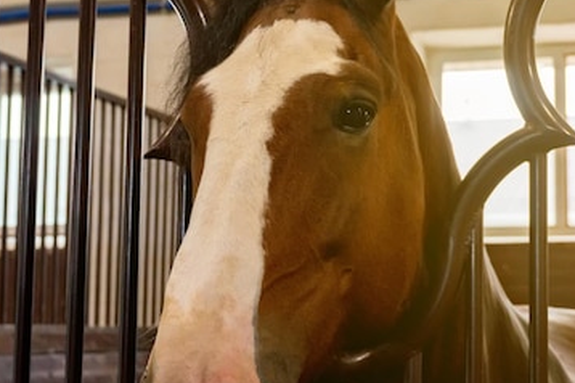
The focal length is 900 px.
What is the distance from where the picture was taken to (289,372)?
827mm

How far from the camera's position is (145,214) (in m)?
4.59

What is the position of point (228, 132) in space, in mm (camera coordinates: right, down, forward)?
(-57, -58, 888)

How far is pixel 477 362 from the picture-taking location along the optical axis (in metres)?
0.84

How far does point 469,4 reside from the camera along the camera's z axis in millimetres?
5205

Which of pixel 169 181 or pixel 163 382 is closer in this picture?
pixel 163 382

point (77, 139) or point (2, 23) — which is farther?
point (2, 23)

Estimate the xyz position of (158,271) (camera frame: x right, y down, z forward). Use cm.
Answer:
(-70, 43, 493)

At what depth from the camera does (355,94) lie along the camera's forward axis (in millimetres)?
938

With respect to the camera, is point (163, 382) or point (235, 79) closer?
point (163, 382)

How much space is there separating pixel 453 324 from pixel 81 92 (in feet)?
1.84

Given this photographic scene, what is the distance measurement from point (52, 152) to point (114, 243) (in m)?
0.65

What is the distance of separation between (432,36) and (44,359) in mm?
2986

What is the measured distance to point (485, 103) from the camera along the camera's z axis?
202 inches

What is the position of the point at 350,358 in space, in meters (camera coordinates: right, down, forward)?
(0.06, 0.17, 0.90)

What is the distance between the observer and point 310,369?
912 millimetres

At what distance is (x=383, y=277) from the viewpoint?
100cm

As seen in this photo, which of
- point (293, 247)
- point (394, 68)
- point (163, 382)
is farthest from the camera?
point (394, 68)

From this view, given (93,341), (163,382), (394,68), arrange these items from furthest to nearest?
(93,341)
(394,68)
(163,382)

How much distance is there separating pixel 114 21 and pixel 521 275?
299 centimetres

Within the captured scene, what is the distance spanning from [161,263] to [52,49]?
1.78 m

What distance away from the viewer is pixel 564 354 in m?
2.21

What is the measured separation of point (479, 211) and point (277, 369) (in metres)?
0.26
